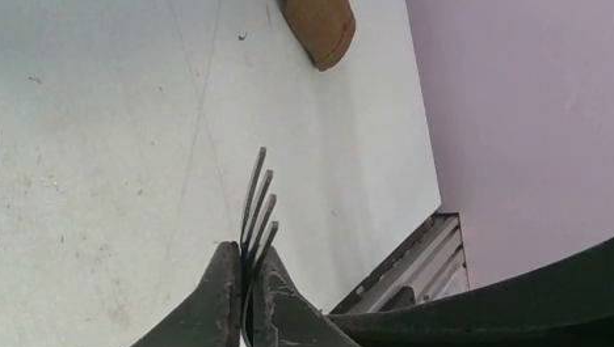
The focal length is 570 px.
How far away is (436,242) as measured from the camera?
747 mm

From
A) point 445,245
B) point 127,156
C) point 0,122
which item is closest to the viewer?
point 0,122

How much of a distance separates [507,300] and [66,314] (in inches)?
9.06

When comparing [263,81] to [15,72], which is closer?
[15,72]

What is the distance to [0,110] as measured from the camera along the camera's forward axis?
0.869ft

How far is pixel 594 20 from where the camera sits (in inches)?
26.97

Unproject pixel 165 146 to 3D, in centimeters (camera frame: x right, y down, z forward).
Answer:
(-9.1, -1.8, 35.7)

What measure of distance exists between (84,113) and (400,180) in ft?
1.43

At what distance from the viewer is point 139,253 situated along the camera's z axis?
330 mm

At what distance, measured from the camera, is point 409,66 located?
0.73 m

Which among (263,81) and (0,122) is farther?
(263,81)

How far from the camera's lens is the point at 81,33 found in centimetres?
31.0

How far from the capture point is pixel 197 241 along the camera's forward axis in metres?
0.37

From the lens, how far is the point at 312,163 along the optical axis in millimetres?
509

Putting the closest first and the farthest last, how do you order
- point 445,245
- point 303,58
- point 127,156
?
point 127,156, point 303,58, point 445,245

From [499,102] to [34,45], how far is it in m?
0.61

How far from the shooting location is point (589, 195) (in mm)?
737

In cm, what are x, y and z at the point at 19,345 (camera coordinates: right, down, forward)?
(-14.1, 8.4, 26.1)

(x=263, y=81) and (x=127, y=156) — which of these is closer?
(x=127, y=156)

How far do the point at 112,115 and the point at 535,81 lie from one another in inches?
22.67

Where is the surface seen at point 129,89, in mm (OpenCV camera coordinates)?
(-109, -51, 336)

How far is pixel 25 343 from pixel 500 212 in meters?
0.67

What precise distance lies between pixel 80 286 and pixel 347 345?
0.822ft
